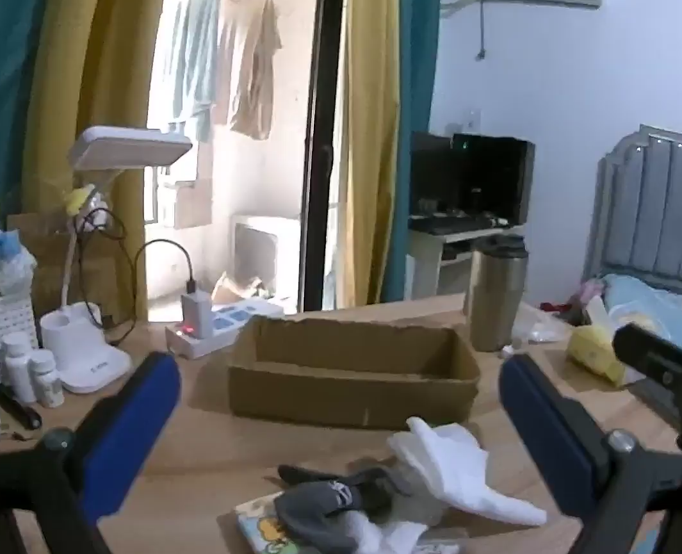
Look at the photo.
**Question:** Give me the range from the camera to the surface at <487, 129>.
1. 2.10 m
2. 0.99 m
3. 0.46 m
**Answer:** 1

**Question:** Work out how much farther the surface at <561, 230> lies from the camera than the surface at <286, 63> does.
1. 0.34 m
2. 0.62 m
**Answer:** 1

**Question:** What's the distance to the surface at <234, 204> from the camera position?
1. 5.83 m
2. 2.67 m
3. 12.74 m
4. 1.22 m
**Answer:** 2

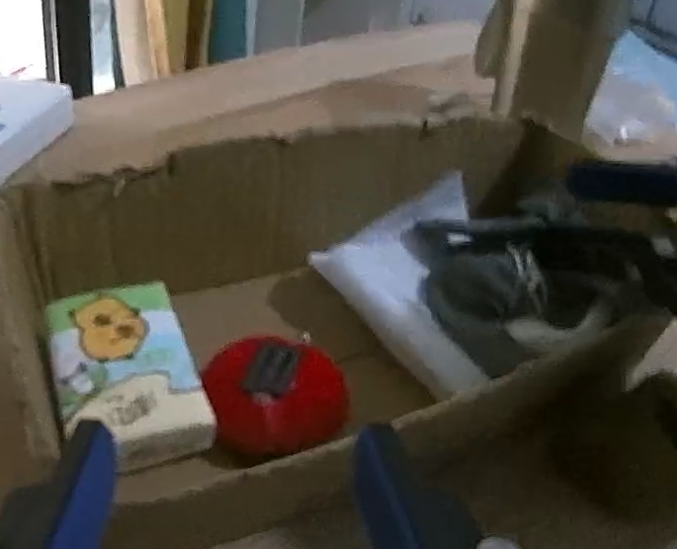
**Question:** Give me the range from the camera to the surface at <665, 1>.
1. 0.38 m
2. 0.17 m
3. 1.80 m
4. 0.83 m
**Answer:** 3

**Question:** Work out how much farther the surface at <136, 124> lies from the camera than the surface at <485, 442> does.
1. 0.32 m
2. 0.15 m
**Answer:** 2

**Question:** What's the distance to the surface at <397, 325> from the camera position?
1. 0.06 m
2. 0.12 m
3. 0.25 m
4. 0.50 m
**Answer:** 3

